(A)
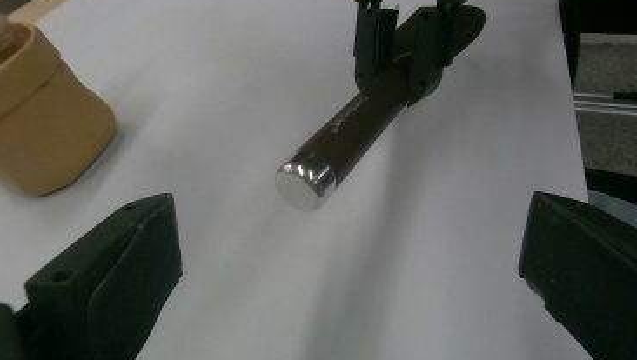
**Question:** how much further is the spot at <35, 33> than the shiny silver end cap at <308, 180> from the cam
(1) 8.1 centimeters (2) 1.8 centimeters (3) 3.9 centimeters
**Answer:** 1

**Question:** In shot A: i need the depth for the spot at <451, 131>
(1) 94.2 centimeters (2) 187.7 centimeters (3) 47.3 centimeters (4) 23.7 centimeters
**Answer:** 4

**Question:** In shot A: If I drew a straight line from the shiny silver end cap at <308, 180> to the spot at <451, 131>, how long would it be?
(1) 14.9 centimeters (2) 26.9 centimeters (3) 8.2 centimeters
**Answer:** 1

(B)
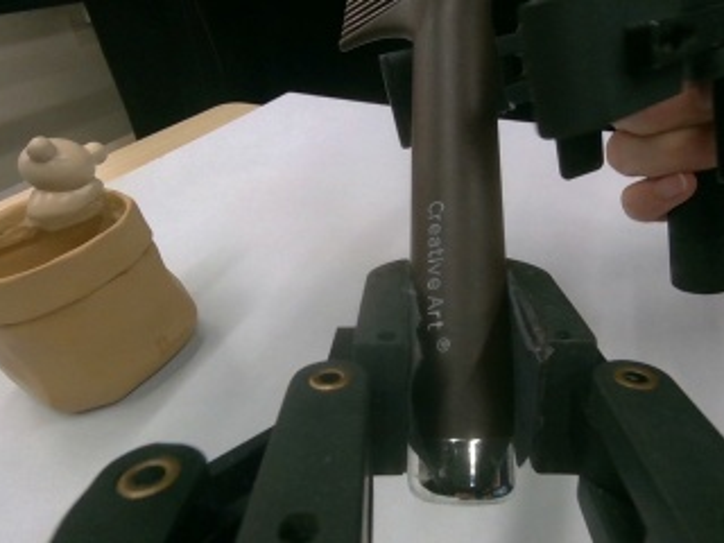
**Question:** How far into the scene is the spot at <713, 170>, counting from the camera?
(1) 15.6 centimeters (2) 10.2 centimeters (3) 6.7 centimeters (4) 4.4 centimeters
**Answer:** 1

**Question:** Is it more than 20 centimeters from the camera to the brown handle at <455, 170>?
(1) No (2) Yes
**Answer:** 1

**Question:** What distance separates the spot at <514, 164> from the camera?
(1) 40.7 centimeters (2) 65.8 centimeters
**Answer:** 1

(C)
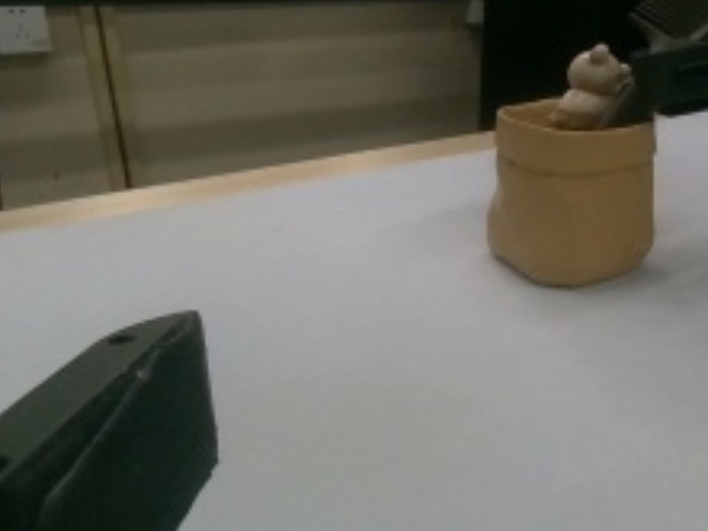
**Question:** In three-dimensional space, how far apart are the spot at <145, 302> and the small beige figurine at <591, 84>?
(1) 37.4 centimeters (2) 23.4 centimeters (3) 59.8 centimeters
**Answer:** 2

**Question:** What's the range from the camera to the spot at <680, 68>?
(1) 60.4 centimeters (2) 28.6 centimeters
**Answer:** 2

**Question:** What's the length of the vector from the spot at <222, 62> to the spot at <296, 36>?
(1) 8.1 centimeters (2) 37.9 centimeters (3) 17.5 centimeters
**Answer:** 3

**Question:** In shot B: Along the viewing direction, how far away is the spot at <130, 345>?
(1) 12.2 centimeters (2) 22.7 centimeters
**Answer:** 2

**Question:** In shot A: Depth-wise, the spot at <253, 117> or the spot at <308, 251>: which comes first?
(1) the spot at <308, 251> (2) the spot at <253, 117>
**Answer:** 1

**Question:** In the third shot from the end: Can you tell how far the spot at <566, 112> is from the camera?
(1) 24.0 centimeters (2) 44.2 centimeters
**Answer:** 1

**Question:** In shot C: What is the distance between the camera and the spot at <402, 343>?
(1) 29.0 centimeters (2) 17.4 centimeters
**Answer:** 1

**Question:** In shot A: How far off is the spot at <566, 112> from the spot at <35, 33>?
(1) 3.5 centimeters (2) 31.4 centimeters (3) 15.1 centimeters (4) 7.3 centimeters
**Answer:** 2

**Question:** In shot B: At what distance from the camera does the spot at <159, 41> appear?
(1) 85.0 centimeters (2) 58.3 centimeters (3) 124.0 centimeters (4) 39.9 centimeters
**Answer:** 3

